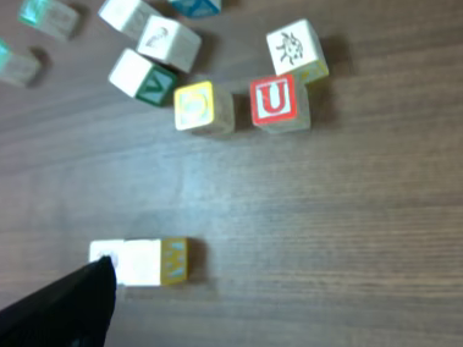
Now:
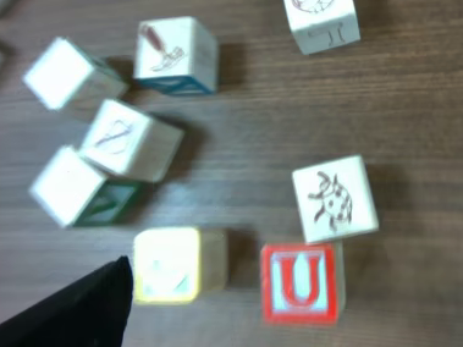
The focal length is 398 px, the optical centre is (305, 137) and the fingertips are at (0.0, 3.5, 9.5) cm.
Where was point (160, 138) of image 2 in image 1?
[187, 39]
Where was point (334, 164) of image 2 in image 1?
[291, 26]
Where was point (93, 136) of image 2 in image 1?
[144, 39]
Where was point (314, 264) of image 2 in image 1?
[281, 87]
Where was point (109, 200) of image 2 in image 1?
[157, 84]
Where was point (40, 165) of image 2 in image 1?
[112, 63]
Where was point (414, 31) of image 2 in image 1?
out of view
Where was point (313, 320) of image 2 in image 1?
[282, 119]
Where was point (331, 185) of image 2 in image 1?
[289, 39]
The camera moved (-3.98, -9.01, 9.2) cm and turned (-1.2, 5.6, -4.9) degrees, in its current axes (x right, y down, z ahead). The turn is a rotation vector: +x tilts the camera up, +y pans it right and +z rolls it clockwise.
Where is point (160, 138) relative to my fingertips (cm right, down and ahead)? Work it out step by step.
Same point in image 1: (187, 39)
Lens distortion: small
Without the rotation = (187, 39) rotated by (1.2, -5.6, 4.9) degrees = (152, 15)
Parallax in y = 15 - 138 = -123 px
Pixels from centre = 15 - 137 = -122 px
Depth = (focal length * move down - pixels from centre * move ahead) / parallax = (398 * (-9.01) - (-122) * 9.2) / (-123) = (-3585.98 - (-1122.4)) / (-123) = -2463.58 / (-123) = 20.0 cm
Right of the camera = (x - centre x) * depth / focal length = (160 - 305) * 20.0 / 398 = -7.3 cm
Down from the camera = (y - centre y) * depth / focal length = (138 - 137) * 20.0 / 398 = 0.1 cm
From the fingertips = (right, down, depth) - fingertips = (-7.3, 0.1, 20.0) - (0.0, 3.5, 9.5) = (-7.3, -3.4, 10.5) cm
Between the fingers? no
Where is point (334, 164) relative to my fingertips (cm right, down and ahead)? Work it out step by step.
Same point in image 1: (291, 26)
Lens distortion: small
Without the rotation = (291, 26) rotated by (1.2, -5.6, 4.9) degrees = (262, 14)
Parallax in y = 14 - 164 = -150 px
Pixels from centre = 14 - 137 = -123 px
Depth = (focal length * move down - pixels from centre * move ahead) / parallax = (398 * (-9.01) - (-123) * 9.2) / (-150) = (-3585.98 - (-1131.6)) / (-150) = -2454.38 / (-150) = 16.4 cm
Right of the camera = (x - centre x) * depth / focal length = (334 - 305) * 16.4 / 398 = 1.2 cm
Down from the camera = (y - centre y) * depth / focal length = (164 - 137) * 16.4 / 398 = 1.1 cm
From the fingertips = (right, down, depth) - fingertips = (1.2, 1.1, 16.4) - (0.0, 3.5, 9.5) = (1.2, -2.4, 6.9) cm
Between the fingers? no
